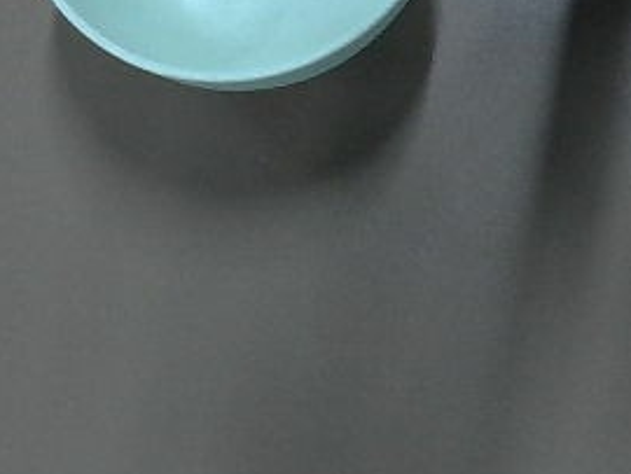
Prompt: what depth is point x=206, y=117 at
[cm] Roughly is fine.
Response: Roughly 38 cm.

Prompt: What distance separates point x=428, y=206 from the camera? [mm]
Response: Roughly 365 mm.

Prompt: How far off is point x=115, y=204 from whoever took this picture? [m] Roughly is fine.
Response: Roughly 0.38 m.

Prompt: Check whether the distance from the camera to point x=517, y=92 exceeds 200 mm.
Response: Yes.

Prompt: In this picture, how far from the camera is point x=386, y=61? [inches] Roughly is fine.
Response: Roughly 15 in.

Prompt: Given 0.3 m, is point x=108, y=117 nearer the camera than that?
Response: No.

